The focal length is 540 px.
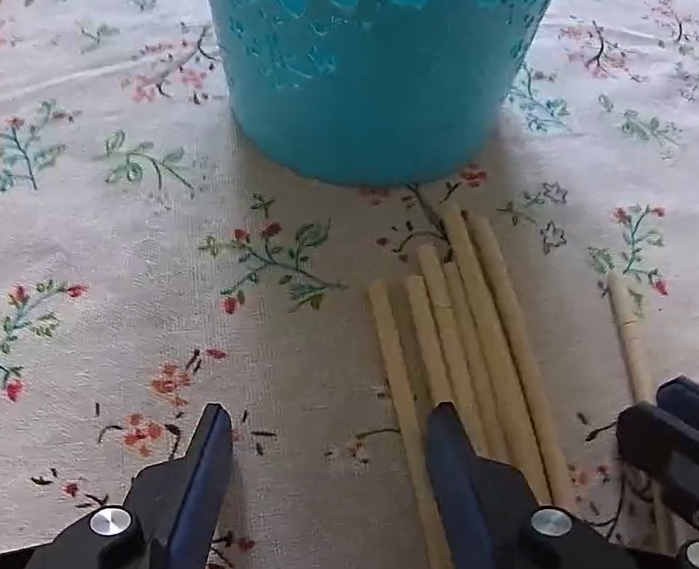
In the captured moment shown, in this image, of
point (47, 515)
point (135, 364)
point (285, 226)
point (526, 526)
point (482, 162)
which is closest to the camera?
point (526, 526)

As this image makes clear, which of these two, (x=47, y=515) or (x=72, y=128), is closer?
(x=47, y=515)

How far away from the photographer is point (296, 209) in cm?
16.5

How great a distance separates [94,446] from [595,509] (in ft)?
0.423

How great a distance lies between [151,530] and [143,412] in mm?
55

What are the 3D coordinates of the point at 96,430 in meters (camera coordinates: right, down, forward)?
(-0.064, 0.037, 0.122)

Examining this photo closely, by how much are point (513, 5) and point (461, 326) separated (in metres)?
0.086

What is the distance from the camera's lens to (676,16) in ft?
0.886

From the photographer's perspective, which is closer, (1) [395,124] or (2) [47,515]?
(2) [47,515]

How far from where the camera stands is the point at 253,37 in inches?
5.19

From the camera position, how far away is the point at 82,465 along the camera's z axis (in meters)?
0.117

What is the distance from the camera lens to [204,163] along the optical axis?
172 mm

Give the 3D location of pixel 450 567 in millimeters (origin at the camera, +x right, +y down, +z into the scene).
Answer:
(24, 66, 112)

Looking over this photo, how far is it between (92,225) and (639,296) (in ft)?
0.576

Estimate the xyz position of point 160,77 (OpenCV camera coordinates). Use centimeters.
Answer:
(-7.4, -8.1, 19.2)

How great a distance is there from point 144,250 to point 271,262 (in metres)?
0.038

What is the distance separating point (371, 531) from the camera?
0.116m

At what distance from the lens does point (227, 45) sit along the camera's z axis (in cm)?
14.6

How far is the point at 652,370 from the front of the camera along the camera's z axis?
143 millimetres

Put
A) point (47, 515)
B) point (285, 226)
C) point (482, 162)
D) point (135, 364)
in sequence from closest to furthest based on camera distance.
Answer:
point (47, 515), point (135, 364), point (285, 226), point (482, 162)

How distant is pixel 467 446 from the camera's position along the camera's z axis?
0.332ft

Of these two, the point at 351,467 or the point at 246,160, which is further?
the point at 246,160

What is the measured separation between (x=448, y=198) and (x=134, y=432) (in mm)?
118
